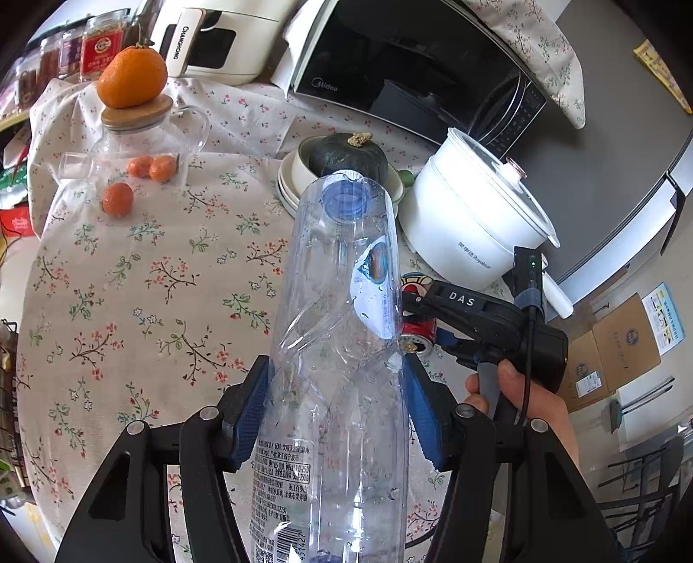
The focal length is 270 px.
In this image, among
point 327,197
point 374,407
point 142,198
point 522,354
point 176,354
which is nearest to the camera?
point 374,407

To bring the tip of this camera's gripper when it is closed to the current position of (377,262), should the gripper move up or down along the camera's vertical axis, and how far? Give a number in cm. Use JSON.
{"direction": "up", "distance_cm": 4.7}

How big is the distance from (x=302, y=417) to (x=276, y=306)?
0.19 m

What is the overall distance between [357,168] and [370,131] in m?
0.19

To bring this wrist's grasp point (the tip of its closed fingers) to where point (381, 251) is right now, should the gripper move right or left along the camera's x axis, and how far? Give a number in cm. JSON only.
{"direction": "right", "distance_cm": 1.8}

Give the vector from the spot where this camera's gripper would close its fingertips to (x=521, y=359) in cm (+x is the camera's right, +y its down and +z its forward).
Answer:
(12.8, 1.2, 1.9)

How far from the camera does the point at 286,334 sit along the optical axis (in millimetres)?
94

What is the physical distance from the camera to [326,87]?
0.967 ft

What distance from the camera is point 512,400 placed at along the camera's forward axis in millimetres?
142

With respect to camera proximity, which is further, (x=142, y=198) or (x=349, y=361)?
(x=142, y=198)

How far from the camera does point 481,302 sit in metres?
0.18

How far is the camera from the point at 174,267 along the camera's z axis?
0.23 m

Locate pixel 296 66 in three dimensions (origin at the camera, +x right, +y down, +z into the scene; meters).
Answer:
(-0.058, -0.315, 0.267)

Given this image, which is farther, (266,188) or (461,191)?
(266,188)

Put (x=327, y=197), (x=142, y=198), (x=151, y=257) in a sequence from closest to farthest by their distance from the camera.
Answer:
(x=327, y=197)
(x=151, y=257)
(x=142, y=198)

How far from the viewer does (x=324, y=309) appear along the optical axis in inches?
3.77

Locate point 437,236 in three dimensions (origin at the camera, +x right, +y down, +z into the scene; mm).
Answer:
(138, -78, 348)

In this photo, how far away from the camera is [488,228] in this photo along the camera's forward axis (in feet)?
0.97

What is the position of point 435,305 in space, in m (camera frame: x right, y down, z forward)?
(0.074, 0.010, 0.193)

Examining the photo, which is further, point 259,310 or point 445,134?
point 445,134

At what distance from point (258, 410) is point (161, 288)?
0.20m

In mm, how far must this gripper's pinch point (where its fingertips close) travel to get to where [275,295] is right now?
151

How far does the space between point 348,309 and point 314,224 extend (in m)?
0.05

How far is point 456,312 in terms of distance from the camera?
0.18 metres

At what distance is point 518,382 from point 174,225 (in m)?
0.35

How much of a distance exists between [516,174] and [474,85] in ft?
0.62

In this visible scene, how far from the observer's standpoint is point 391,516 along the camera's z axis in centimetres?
6.4
